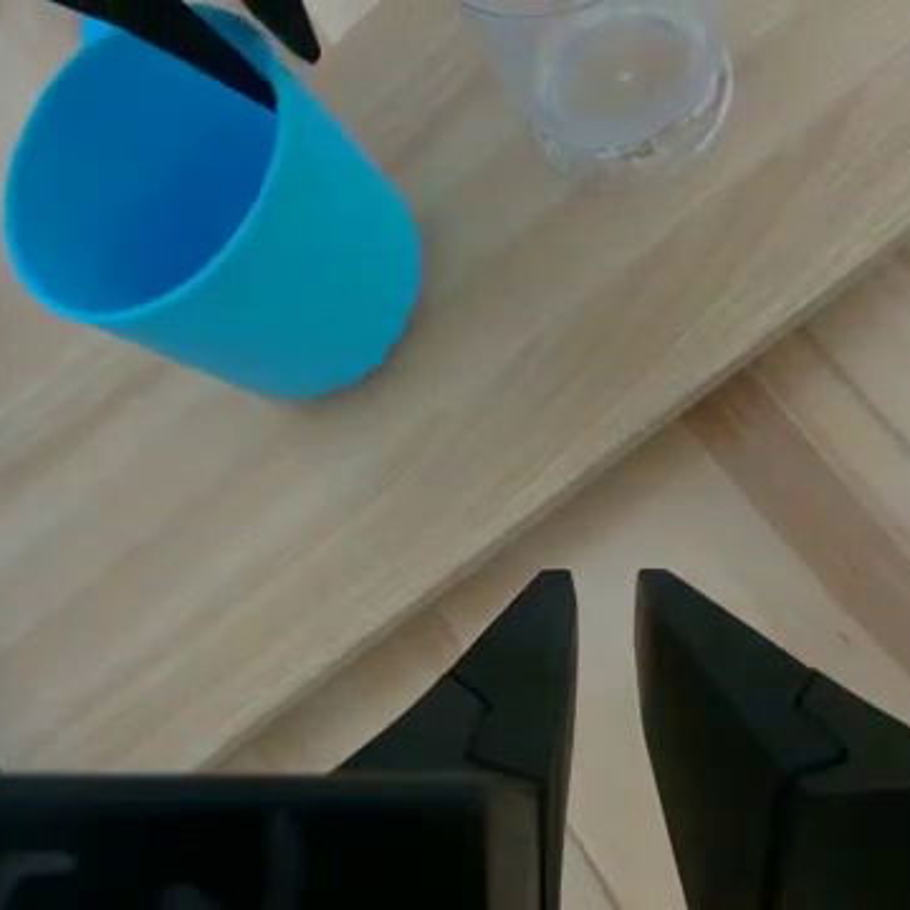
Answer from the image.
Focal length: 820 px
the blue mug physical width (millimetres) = 78
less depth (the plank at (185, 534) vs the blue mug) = blue mug
